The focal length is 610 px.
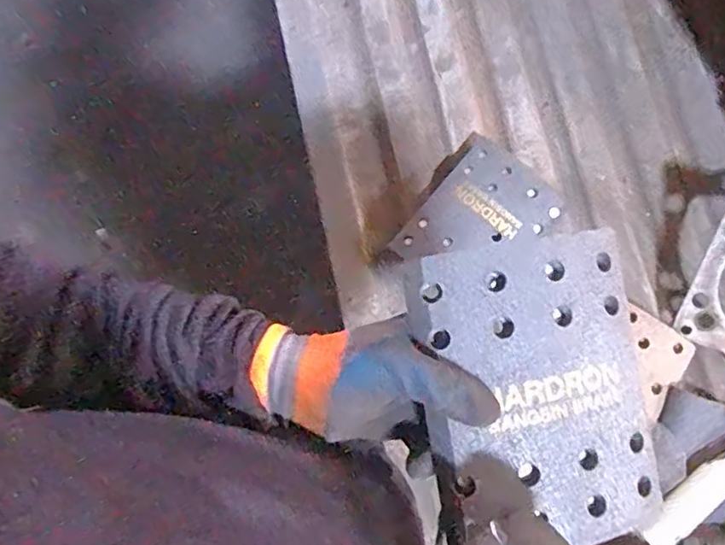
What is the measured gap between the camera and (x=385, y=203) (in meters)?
0.853

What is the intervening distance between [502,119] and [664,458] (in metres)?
0.492

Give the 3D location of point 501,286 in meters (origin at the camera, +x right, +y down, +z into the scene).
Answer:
(0.090, 0.009, 0.385)

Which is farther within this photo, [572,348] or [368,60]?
[368,60]

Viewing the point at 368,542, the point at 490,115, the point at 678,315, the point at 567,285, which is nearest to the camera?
the point at 368,542

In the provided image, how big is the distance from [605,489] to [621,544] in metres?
0.426

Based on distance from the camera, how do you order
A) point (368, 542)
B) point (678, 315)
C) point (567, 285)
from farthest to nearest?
point (678, 315)
point (567, 285)
point (368, 542)

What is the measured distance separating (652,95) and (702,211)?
0.575ft

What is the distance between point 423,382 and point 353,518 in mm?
88

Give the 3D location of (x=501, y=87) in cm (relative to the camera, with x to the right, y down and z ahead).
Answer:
(20.2, -26.7, 86.3)

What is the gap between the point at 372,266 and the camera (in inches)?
32.73

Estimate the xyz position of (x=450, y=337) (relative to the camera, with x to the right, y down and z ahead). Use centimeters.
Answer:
(5.7, 4.1, 38.2)

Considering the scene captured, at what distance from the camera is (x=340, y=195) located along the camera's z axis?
2.834 feet

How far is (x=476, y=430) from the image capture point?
37.8 centimetres

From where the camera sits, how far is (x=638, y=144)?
808 mm

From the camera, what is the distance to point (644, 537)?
708mm

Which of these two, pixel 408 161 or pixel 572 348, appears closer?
pixel 572 348

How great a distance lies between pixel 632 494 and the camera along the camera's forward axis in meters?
0.387

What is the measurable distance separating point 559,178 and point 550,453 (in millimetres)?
513

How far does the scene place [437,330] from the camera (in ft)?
1.275

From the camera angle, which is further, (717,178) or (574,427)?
(717,178)

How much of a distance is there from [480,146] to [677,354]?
378mm

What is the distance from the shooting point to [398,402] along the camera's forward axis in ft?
1.288
